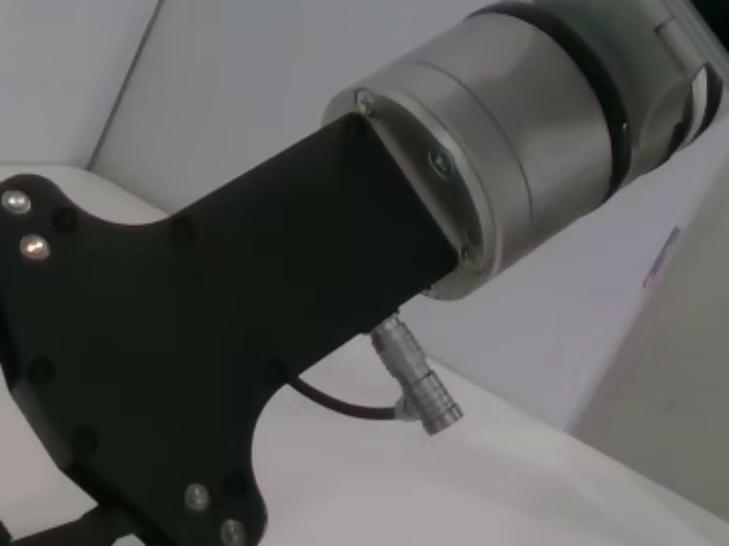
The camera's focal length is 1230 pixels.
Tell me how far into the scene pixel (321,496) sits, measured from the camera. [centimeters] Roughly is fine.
54 centimeters

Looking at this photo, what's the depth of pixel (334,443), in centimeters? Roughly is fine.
61 centimeters

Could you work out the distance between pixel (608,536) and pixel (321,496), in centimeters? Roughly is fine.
20 centimeters

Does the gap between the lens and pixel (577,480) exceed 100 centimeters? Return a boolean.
false

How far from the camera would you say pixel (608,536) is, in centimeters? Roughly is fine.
67 centimeters

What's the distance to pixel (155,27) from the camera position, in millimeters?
871 millimeters

